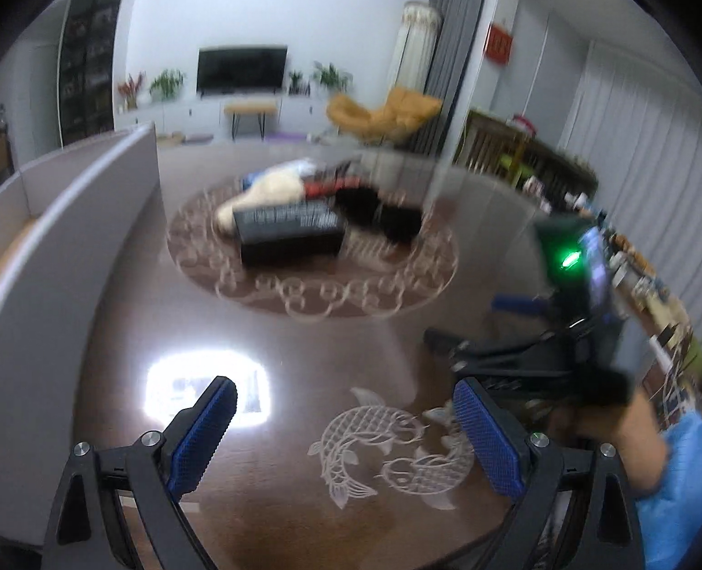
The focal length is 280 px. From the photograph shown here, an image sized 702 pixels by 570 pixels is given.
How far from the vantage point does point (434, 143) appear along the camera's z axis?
2.330 meters

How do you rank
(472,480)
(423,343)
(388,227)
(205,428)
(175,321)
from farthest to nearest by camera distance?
(388,227), (423,343), (175,321), (472,480), (205,428)

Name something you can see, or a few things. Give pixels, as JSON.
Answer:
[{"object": "light blue sleeve", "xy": [670, 483]}]

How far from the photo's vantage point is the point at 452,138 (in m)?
2.214

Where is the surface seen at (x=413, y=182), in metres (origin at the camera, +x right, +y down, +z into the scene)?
(0.122, -0.201, 0.519)

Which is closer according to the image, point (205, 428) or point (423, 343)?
point (205, 428)

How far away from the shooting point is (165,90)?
1844mm

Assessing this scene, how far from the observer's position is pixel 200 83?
1956mm

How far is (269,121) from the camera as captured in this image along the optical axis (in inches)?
92.60

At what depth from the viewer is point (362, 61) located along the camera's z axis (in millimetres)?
2228

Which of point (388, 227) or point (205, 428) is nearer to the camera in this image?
point (205, 428)

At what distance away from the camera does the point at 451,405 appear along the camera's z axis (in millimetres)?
190

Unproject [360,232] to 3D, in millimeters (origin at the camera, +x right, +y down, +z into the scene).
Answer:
(12, -63, 337)

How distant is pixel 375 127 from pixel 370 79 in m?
1.204

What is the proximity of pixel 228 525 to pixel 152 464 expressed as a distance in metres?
0.099

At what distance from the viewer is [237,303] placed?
0.222 m

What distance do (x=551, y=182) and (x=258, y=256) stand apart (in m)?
3.012

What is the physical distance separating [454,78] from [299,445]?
283.8 centimetres
